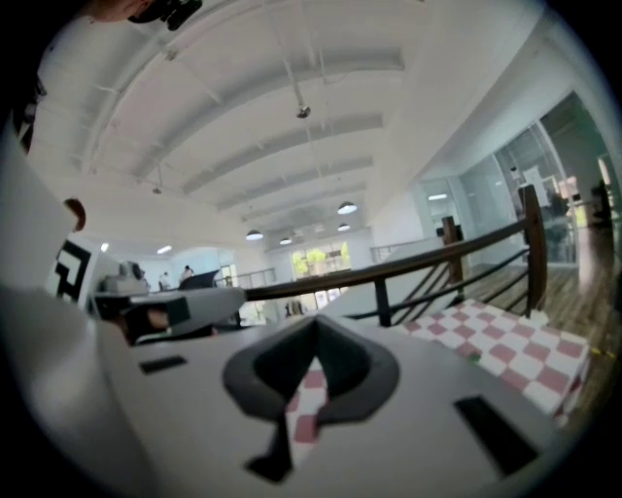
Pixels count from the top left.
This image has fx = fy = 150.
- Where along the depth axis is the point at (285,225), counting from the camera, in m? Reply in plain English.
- From the viewpoint of this photo, the point at (285,225) is 5.893 m away.
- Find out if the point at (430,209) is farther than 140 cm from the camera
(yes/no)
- yes
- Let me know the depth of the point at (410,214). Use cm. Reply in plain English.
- Seen from the camera, the point at (410,214) lies at a depth of 310.5 cm.
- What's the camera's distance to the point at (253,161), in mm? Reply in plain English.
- Relative to the camera, the point at (253,161) sits at a depth of 3131 mm.
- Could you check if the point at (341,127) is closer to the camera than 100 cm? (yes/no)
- no
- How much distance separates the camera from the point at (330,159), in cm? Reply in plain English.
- The camera is separated from the point at (330,159) by 367.9 cm.
